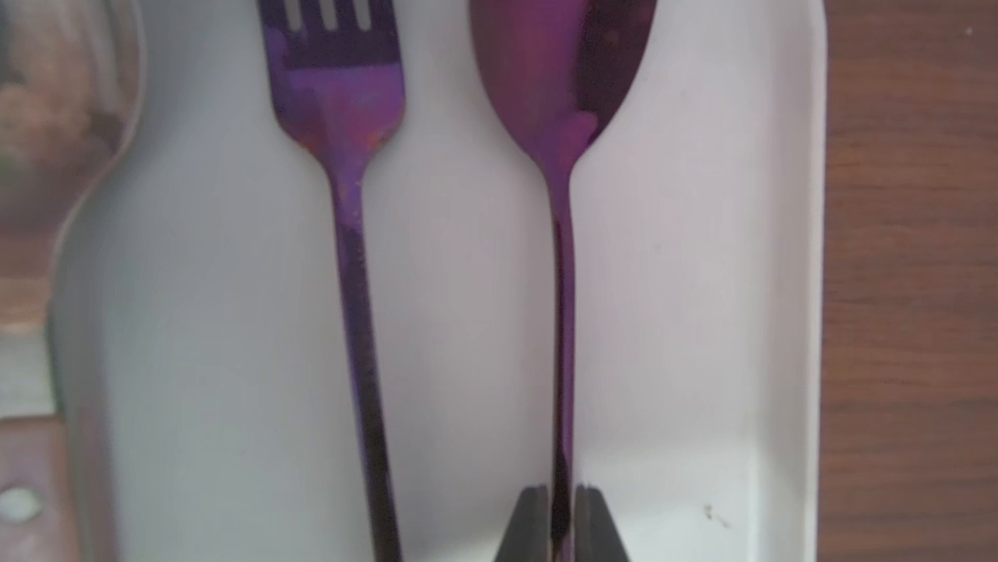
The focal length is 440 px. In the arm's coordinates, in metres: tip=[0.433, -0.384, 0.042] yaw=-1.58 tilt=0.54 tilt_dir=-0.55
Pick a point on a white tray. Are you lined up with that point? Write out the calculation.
White tray: pixel (711, 296)
Where the gripper would land: (552, 482)
Error right in the picture ≈ 0.039 m
Error up in the picture ≈ 0.037 m
Picture right, in the arm's axes = (cos(yaw), sin(yaw)) = (cos(-1.58), sin(-1.58)) = (-0.009, -1.000)
Picture up, in the arm's axes = (-sin(yaw), cos(yaw)) = (1.000, -0.009)
Move = error right × picture right + error up × picture up = 0.039 × (-0.009, -1.000) + 0.037 × (1.000, -0.009) = (0.037, -0.039) m
Target = tip + move = (0.433, -0.384) + (0.037, -0.039) = (0.470, -0.423) m
Distance to move = √(0.037² + (-0.039)²) = 0.054 m
Lined up (within 0.02 m)? 0.054 ≥ 0.02, so no
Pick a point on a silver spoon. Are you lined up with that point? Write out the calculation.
Silver spoon: pixel (44, 57)
Where the gripper would land: (552, 482)
Error right in the picture ≈ -0.083 m
Error up in the picture ≈ 0.078 m
Picture right, in the arm's axes = (cos(yaw), sin(yaw)) = (cos(-1.58), sin(-1.58)) = (-0.009, -1.000)
Picture up, in the arm's axes = (-sin(yaw), cos(yaw)) = (1.000, -0.009)
Move = error right × picture right + error up × picture up = -0.083 × (-0.009, -1.000) + 0.078 × (1.000, -0.009) = (0.079, 0.082) m
Target = tip + move = (0.433, -0.384) + (0.079, 0.082) = (0.512, -0.302) m
Distance to move = √(0.079² + 0.082²) = 0.114 m
Lined up (within 0.02 m)? 0.114 ≥ 0.02, so no
